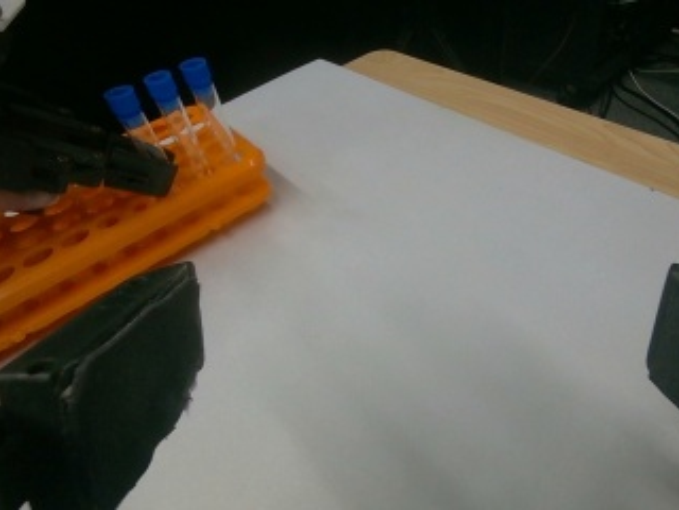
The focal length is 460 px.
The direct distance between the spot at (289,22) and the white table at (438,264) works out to 111.6 centimeters.
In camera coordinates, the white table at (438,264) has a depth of 29.6 centimeters.
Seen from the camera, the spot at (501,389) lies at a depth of 22.8 centimeters.
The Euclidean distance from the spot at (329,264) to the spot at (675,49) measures 201.0 centimeters.
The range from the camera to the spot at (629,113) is 144.4 centimeters.
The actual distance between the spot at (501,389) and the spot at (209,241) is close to 23.3 centimeters.
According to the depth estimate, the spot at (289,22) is 120.9 centimeters from the camera.
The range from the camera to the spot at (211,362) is 27.5 centimeters.
